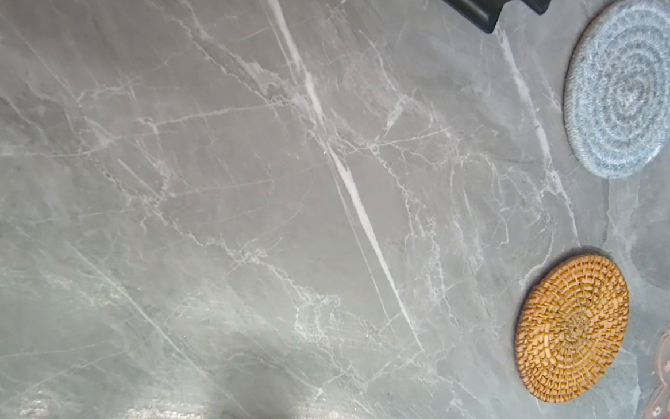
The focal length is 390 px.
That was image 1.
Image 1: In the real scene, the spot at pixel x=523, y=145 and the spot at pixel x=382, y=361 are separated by 0.154 metres, point to point.
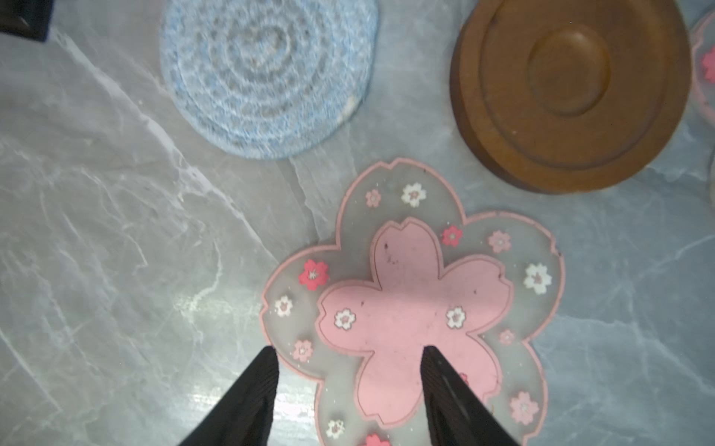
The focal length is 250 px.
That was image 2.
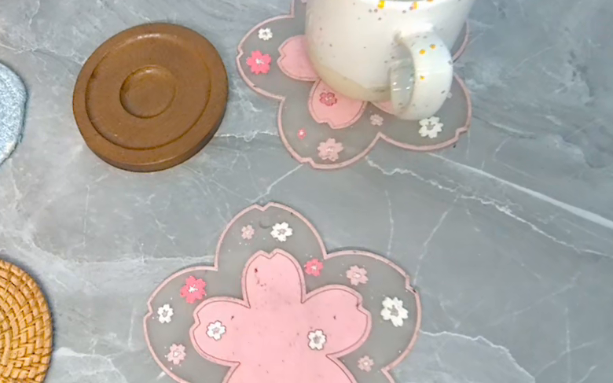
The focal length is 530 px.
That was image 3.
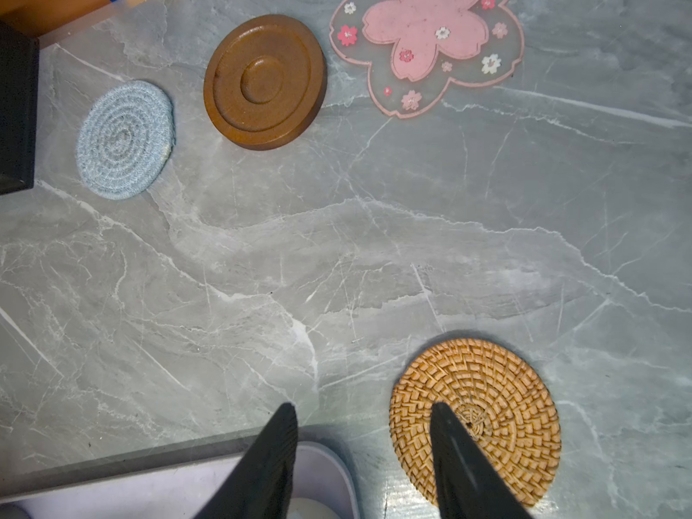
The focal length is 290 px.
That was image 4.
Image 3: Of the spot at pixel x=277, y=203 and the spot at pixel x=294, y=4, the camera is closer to the spot at pixel x=277, y=203.
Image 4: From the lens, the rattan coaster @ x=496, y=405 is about 0.189 metres away.
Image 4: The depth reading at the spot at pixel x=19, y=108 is 0.313 metres.
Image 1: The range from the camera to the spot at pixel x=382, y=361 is 0.233 metres.
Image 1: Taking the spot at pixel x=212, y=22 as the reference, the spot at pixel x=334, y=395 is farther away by 0.047 metres.
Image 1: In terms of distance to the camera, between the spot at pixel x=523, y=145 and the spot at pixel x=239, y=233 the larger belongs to the spot at pixel x=523, y=145.
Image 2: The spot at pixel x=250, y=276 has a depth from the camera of 0.131 metres.
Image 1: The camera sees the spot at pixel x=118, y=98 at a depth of 0.170 metres.
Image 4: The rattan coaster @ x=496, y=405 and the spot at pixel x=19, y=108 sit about 0.505 metres from each other.
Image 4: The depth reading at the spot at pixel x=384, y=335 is 0.216 metres.
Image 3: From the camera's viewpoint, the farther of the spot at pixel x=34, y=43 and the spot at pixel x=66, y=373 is the spot at pixel x=34, y=43.
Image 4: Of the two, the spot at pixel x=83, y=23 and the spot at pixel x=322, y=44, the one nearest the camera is the spot at pixel x=322, y=44.
